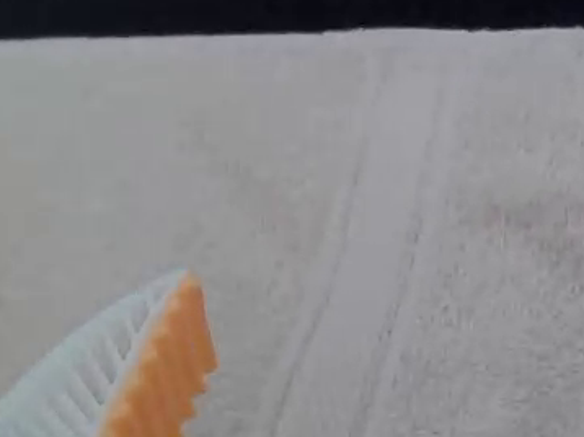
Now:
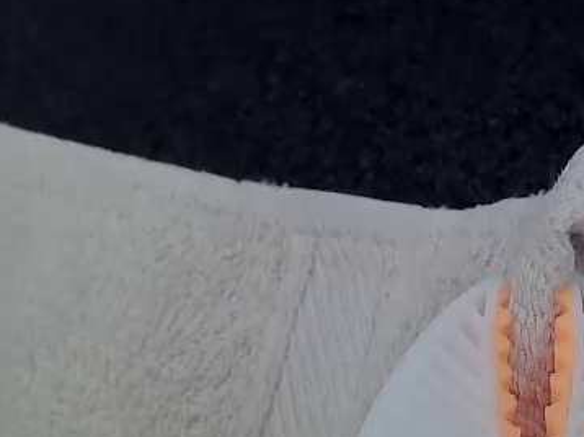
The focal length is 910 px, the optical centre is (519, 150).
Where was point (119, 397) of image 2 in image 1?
[234, 196]
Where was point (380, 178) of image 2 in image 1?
[426, 21]
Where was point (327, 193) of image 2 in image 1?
[387, 35]
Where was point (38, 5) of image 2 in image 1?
out of view
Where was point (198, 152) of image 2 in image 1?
[280, 27]
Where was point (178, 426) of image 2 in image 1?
[287, 204]
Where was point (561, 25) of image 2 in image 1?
out of view
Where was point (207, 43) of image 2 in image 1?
out of view
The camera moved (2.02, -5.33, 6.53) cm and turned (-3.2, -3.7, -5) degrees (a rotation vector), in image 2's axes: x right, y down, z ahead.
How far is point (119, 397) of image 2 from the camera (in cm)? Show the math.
Match in image 1: (234, 196)
Lens distortion: too large to triangulate
Depth by eye: about 15.1 cm
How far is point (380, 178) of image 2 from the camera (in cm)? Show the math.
Match in image 1: (426, 21)
Lens distortion: small
Without the rotation = (426, 21) rotated by (3.2, 3.7, 5) degrees = (498, -36)
Parallax in y = -36 - 178 = -214 px
Pixels from centre = -36 - 150 = -186 px
Depth = (focal length * move down - pixels from centre * move ahead) / parallax = (910 * (-5.33) - (-186) * 6.53) / (-214) = (-4850.3 - (-1214.58)) / (-214) = -3635.72 / (-214) = 17.0 cm
